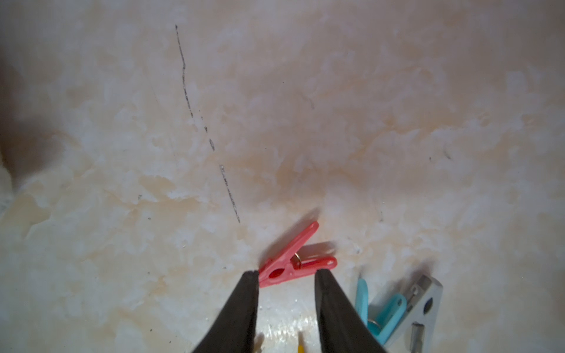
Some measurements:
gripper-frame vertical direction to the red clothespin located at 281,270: Down.
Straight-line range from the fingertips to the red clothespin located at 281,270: 0.049 metres.
